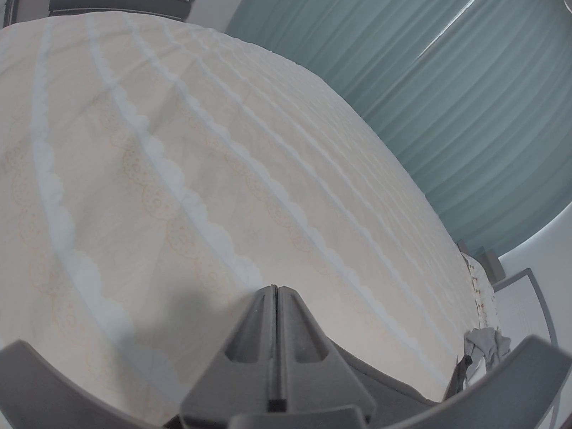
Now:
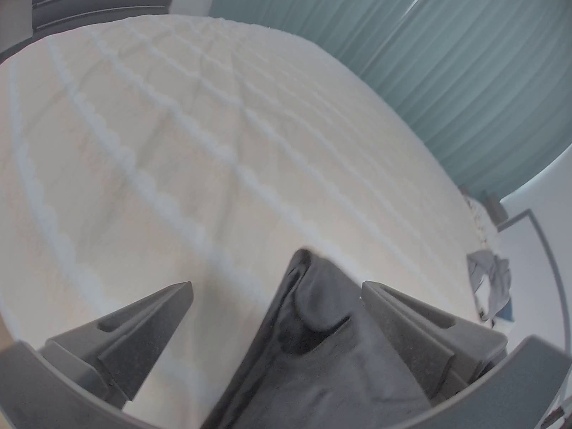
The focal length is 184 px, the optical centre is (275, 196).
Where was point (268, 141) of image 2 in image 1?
[161, 202]
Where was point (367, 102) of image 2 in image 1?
[369, 146]
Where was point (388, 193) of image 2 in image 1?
[383, 286]
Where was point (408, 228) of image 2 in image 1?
[403, 339]
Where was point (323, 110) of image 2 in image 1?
[305, 150]
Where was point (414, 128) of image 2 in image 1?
[416, 177]
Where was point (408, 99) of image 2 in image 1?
[412, 146]
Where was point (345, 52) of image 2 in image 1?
[352, 91]
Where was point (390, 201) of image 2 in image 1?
[385, 300]
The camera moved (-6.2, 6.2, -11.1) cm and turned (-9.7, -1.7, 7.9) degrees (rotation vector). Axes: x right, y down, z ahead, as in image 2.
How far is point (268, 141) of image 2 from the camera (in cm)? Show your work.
In image 1: (161, 202)
Lens distortion: too large to triangulate
Depth: about 22.0 cm
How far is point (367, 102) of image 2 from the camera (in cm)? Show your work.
In image 1: (369, 146)
Lens distortion: too large to triangulate
Depth: about 62.4 cm
